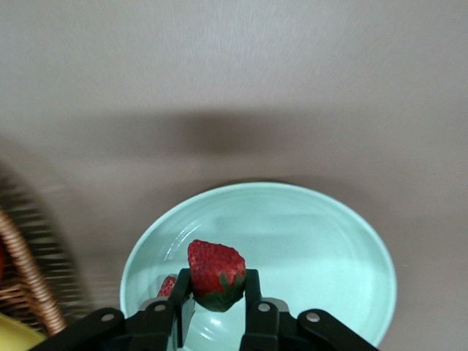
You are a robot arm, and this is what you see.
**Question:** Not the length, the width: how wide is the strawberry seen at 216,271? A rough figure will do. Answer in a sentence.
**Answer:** The true width of the strawberry seen at 216,271 is 0.03 meters.

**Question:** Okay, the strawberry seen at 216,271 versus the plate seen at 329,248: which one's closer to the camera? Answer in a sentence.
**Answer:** Of the strawberry seen at 216,271 and the plate seen at 329,248, the lower depth value goes to the strawberry.

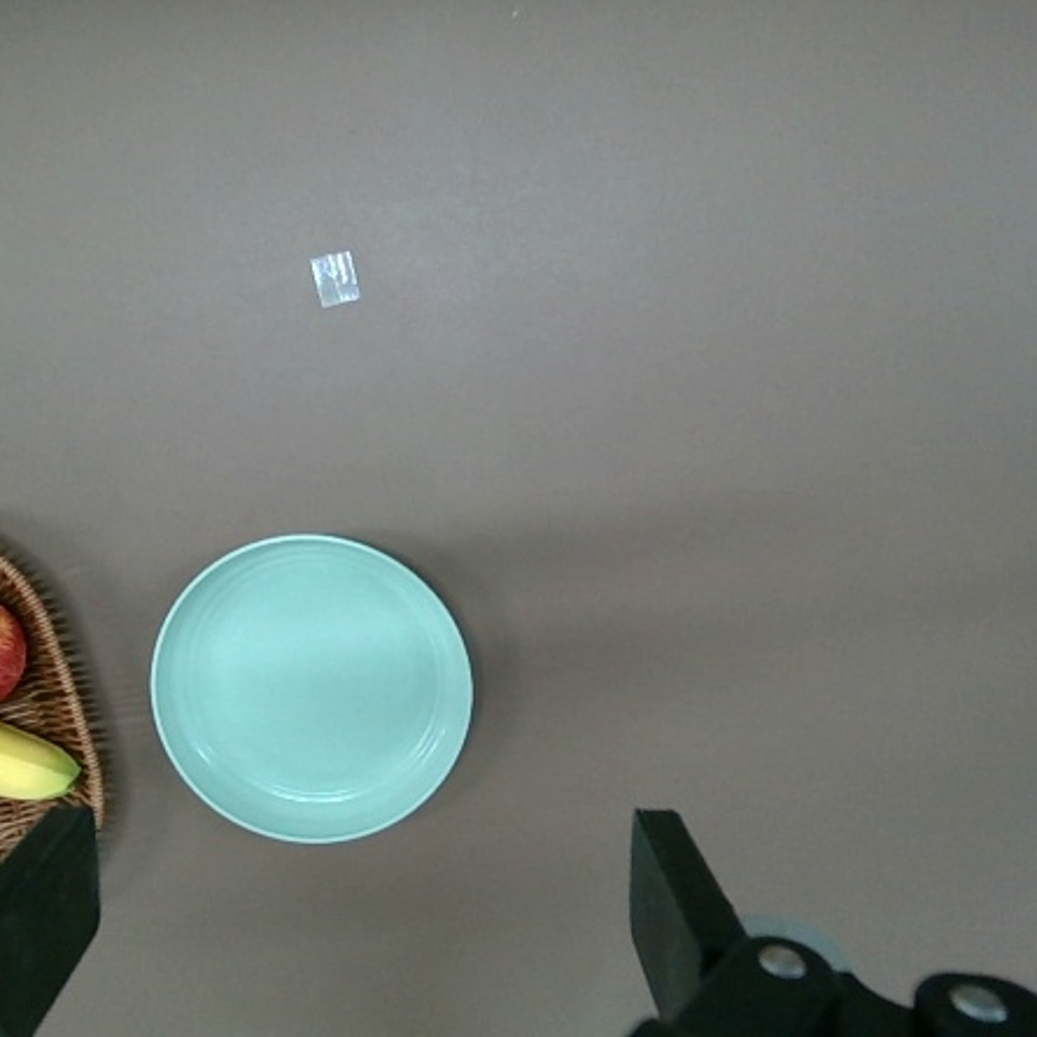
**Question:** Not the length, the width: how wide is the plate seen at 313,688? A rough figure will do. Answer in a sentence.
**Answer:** The true width of the plate seen at 313,688 is 0.20 meters.

